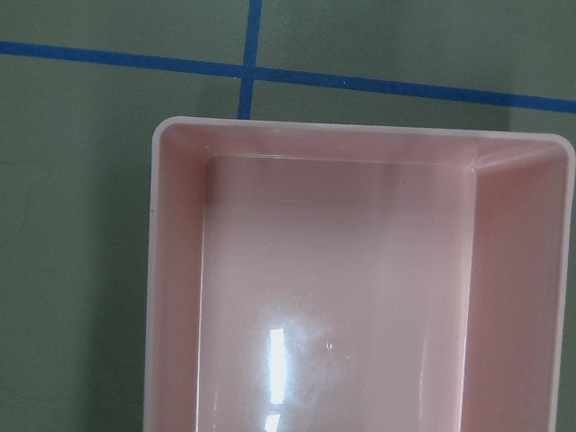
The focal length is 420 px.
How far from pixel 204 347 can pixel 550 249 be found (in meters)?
0.262

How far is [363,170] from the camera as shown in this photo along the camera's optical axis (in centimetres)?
33.9

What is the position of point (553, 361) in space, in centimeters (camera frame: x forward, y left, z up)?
(25.1, -16.0, -8.9)

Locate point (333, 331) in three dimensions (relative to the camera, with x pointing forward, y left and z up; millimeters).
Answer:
(344, -37, -97)

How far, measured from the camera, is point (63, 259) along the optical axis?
1.133ft

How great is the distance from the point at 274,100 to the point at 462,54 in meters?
0.158

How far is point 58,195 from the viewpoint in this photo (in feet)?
1.125

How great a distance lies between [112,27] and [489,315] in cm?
37.5

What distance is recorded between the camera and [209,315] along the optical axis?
0.343 m

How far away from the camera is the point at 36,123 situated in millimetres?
340

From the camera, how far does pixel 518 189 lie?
0.947 ft

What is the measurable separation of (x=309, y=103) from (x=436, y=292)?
18.8 centimetres

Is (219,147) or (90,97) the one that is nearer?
(219,147)

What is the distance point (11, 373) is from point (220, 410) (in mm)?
181

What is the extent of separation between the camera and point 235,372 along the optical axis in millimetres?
343

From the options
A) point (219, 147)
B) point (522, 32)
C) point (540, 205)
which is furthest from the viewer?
point (522, 32)

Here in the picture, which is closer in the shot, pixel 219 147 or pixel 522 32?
pixel 219 147

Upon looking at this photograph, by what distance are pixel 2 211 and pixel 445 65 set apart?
1.261ft

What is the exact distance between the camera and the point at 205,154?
0.328 meters

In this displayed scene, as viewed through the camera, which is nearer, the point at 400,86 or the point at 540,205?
the point at 540,205

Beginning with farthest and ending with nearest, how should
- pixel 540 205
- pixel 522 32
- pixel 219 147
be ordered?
pixel 522 32 → pixel 219 147 → pixel 540 205

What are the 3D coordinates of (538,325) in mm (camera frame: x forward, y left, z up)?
(266, -160, -71)

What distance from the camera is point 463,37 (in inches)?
13.32
